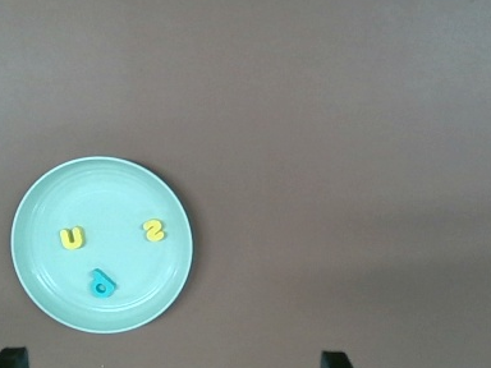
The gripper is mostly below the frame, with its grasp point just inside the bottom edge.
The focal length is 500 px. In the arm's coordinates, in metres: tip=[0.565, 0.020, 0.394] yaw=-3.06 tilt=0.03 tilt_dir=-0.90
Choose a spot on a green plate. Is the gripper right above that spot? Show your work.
Green plate: at (40, 208)
Where the gripper would land: (203, 202)
Gap right in the picture ≈ -0.182 m
Gap up in the picture ≈ -0.003 m
Picture right, in the arm's axes = (cos(yaw), sin(yaw)) = (cos(-3.06), sin(-3.06)) = (-0.997, -0.082)
Picture up, in the arm's axes = (-sin(yaw), cos(yaw)) = (0.082, -0.997)
Move = gap right · picture right + gap up · picture up = -0.182 · (-0.997, -0.082) + (-0.003) · (0.082, -0.997) = (0.181, 0.018) m
Goal = tip + move = (0.565, 0.020) + (0.181, 0.018) = (0.746, 0.038) m
Distance to move = √(0.181² + 0.018²) = 0.182 m
Lined up (within 0.02 m)? 0.182 ≥ 0.02, so no
